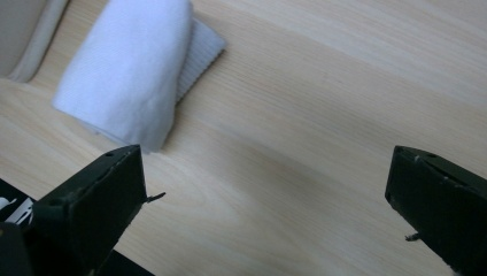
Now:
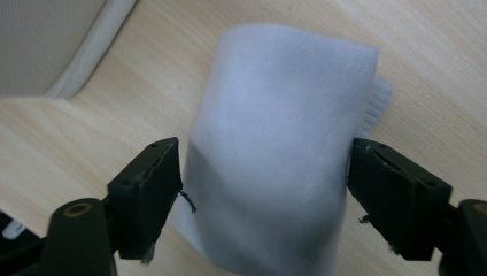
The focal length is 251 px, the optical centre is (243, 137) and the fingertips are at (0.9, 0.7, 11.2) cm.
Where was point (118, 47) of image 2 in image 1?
[56, 44]
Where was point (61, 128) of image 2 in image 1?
[25, 103]
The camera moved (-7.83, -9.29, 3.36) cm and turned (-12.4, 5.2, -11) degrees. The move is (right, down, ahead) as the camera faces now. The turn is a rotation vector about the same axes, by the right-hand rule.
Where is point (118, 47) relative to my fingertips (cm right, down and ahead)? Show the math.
In image 1: (56, 44)
Lens distortion: small
Corrected for the turn = (56, 44) rotated by (12.4, -5.2, 11) degrees = (20, -82)
Parallax in y = -82 - 47 = -129 px
Pixels from centre = -82 - 137 = -219 px
Depth = (focal length * move down - pixels from centre * move ahead) / parallax = (251 * (-9.29) - (-219) * 3.36) / (-129) = (-2331.79 - (-735.84)) / (-129) = -1595.95 / (-129) = 12.4 cm
Right of the camera = (x - centre x) * depth / focal length = (118 - 243) * 12.4 / 251 = -6.2 cm
Down from the camera = (y - centre y) * depth / focal length = (47 - 137) * 12.4 / 251 = -4.4 cm
From the fingertips = (right, down, depth) - fingertips = (-6.2, -4.4, 12.4) - (0.9, 0.7, 11.2) = (-7.1, -5.1, 1.2) cm
If I closed now, would that point be between the fingertips? no
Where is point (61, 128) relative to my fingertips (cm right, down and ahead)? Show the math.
In image 1: (25, 103)
Lens distortion: small
Corrected for the turn = (25, 103) rotated by (12.4, -5.2, 11) degrees = (-20, -13)
Parallax in y = -13 - 128 = -141 px
Pixels from centre = -13 - 137 = -150 px
Depth = (focal length * move down - pixels from centre * move ahead) / parallax = (251 * (-9.29) - (-150) * 3.36) / (-141) = (-2331.79 - (-504)) / (-141) = -1827.79 / (-141) = 13.0 cm
Right of the camera = (x - centre x) * depth / focal length = (61 - 243) * 13.0 / 251 = -9.4 cm
Down from the camera = (y - centre y) * depth / focal length = (128 - 137) * 13.0 / 251 = -0.5 cm
From the fingertips = (right, down, depth) - fingertips = (-9.4, -0.5, 13.0) - (0.9, 0.7, 11.2) = (-10.3, -1.2, 1.8) cm
If I closed now, would that point be between the fingertips? no
